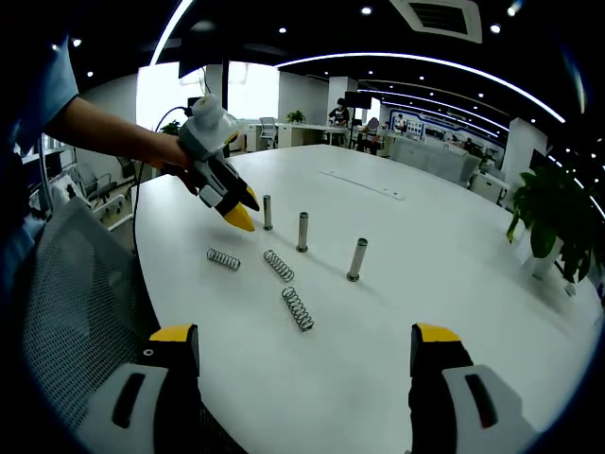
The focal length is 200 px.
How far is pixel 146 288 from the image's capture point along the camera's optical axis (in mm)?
196

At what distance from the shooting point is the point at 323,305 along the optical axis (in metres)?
0.212

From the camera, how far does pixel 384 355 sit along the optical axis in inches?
6.23

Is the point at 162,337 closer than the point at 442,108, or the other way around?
the point at 162,337

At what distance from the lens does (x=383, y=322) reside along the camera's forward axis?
19.3 centimetres

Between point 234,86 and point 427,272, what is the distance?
5.114 meters

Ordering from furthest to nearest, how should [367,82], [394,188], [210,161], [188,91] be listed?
[367,82], [188,91], [394,188], [210,161]

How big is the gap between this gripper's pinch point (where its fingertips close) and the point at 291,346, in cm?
6.3

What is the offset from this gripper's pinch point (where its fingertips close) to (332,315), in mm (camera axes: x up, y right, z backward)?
(-25, 24, -75)

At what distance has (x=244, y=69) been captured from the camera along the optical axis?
338.3cm

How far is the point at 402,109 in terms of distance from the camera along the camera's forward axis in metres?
5.128

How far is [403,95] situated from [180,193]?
6941 millimetres

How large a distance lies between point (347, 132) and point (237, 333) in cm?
423.1

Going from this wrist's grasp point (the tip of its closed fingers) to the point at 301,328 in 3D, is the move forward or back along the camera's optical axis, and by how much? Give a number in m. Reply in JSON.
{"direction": "forward", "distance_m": 0.059}

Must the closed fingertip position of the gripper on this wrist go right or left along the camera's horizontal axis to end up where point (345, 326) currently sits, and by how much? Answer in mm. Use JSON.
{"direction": "right", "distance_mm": 37}

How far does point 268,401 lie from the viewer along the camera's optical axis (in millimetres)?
118

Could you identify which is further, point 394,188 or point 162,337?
point 394,188

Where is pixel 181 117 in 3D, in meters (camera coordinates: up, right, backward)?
(2.423, -2.603, -3.023)

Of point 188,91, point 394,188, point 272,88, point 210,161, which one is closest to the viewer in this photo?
point 210,161

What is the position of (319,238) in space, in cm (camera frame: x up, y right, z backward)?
(-0.7, 2.1, -32.1)

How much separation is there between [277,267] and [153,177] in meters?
2.031

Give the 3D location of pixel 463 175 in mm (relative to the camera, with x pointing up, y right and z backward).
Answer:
(332, 890, -833)

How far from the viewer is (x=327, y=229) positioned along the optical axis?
34.6cm

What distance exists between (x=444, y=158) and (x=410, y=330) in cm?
102.8

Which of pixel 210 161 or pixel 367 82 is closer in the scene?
pixel 210 161

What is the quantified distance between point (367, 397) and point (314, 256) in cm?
19.8

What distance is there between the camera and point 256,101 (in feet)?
13.327
